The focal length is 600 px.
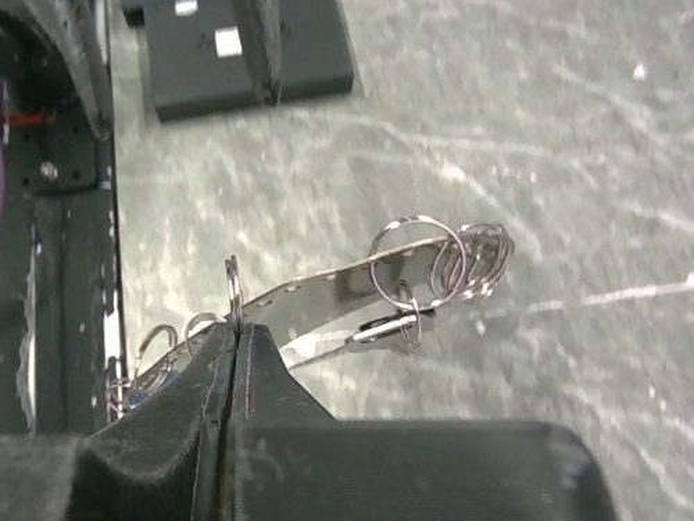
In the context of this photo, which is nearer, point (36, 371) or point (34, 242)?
point (36, 371)

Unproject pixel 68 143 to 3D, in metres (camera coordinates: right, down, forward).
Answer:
(-0.220, -0.092, 0.451)

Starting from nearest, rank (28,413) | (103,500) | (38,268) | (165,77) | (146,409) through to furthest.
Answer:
(103,500) < (146,409) < (28,413) < (38,268) < (165,77)

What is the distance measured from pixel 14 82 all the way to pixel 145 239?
14.8 centimetres

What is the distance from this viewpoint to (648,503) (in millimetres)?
420

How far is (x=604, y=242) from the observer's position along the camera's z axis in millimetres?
475

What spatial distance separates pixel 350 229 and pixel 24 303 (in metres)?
0.25

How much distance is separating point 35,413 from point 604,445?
39.0cm

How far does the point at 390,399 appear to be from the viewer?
0.42 m

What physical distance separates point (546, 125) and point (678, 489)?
10.84 inches

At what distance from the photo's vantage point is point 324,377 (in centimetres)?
42.5

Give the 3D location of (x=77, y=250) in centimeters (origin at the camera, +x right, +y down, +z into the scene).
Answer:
(-20.5, -0.7, 43.4)

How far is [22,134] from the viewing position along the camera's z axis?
1.476 ft

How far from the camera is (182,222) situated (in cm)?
45.0

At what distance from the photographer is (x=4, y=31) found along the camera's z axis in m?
0.35

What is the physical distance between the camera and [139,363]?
1.358ft

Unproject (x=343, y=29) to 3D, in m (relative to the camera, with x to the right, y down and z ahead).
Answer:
(-0.004, -0.186, 0.488)

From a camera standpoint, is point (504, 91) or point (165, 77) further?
point (504, 91)

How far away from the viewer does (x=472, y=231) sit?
458 mm

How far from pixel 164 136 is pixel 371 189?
0.561ft

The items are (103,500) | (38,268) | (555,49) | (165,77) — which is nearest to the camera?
(103,500)

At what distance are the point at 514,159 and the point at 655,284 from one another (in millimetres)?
136

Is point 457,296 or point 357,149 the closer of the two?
point 457,296
